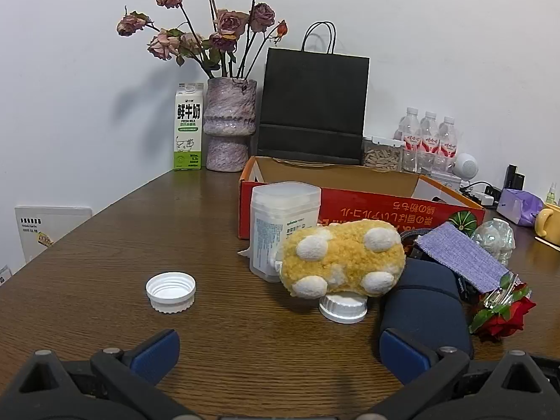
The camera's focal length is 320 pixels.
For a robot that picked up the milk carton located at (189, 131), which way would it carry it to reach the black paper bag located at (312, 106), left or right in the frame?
right
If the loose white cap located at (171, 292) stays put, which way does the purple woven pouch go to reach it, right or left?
left
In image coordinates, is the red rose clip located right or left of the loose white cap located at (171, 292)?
right
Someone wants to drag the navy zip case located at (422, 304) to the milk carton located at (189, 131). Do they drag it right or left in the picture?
left
